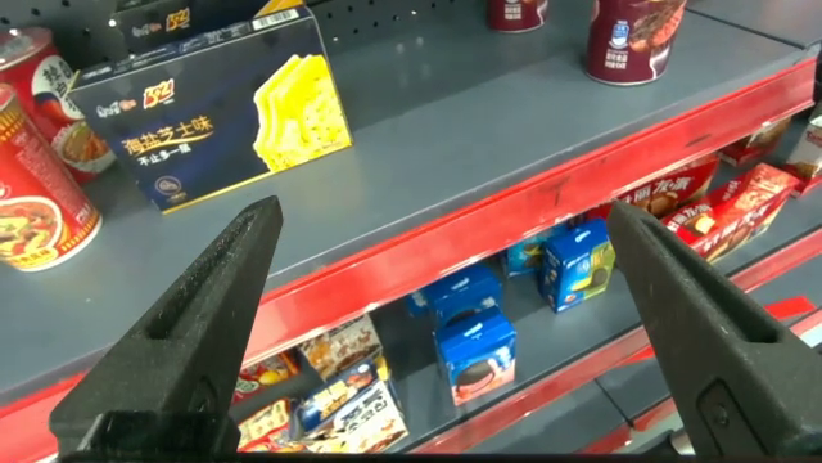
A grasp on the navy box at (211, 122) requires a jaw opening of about 11 cm.
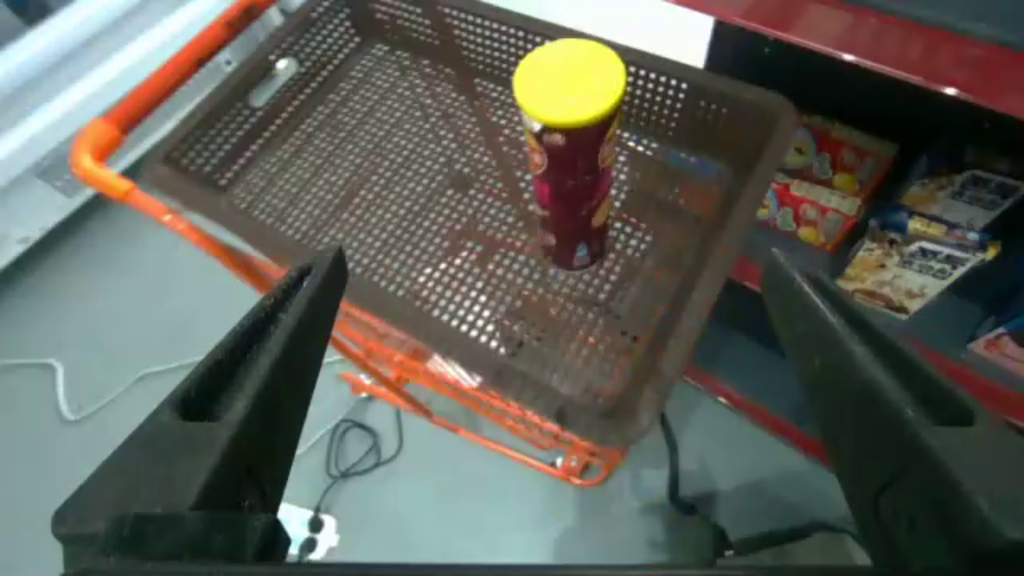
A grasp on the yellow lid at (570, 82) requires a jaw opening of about 7 cm.
